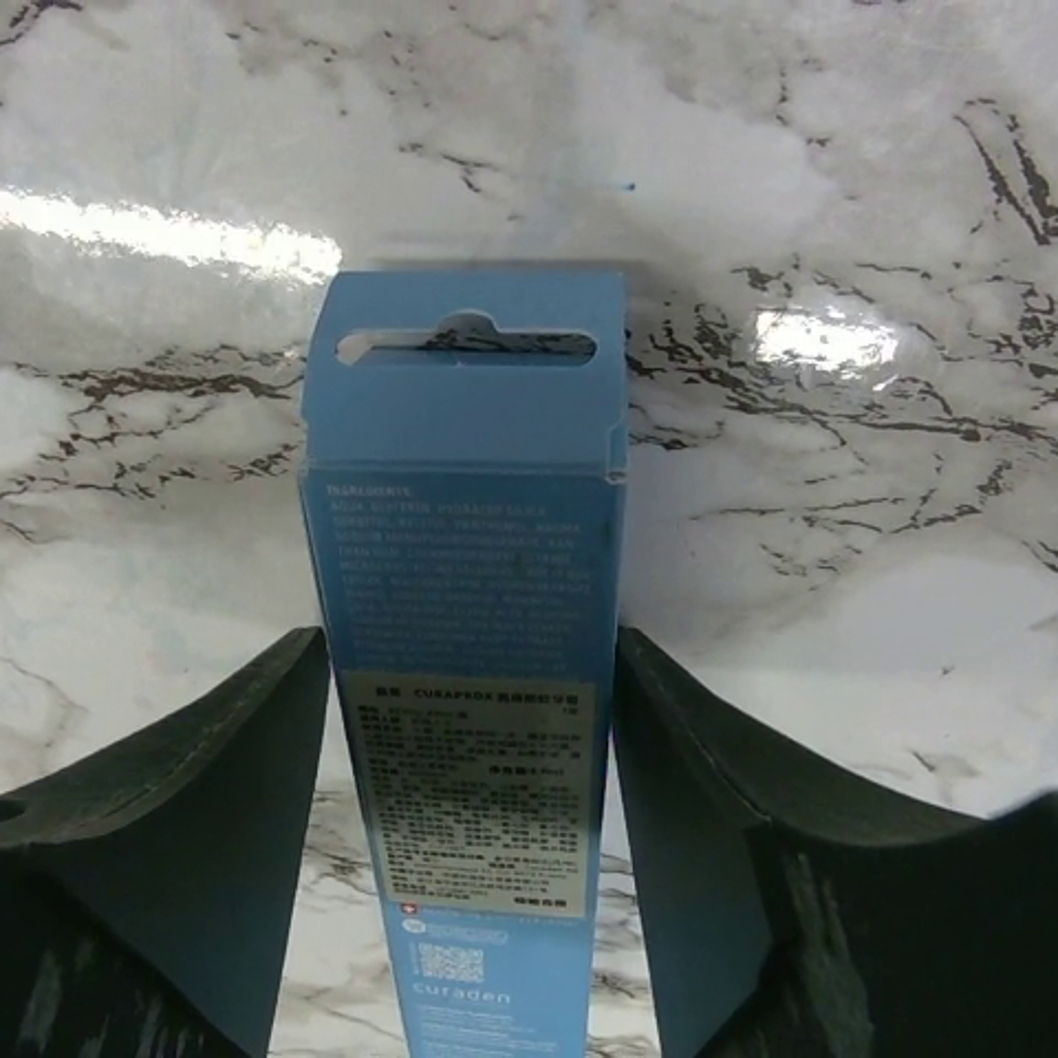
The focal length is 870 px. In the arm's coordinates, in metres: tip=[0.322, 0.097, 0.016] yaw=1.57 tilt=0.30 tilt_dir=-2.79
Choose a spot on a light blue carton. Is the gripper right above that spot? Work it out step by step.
Light blue carton: pixel (466, 472)
Spot straight below the gripper: (464, 648)
Offset right in the picture ≈ 0.006 m
Offset up in the picture ≈ 0.050 m
Picture right, in the arm's axes = (cos(yaw), sin(yaw)) = (cos(1.57), sin(1.57)) = (0.001, 1.000)
Picture up, in the arm's axes = (-sin(yaw), cos(yaw)) = (-1.000, 0.001)
Move = offset right * picture right + offset up * picture up = 0.006 * (0.001, 1.000) + 0.050 * (-1.000, 0.001) = (-0.050, 0.006) m
New position = tip + move = (0.322, 0.097) + (-0.050, 0.006) = (0.272, 0.103) m
Length of the move = sqrt((-0.050)^2 + 0.006^2) = 0.050 m
Lined up (within 0.02 m)? 0.050 >= 0.02, so no
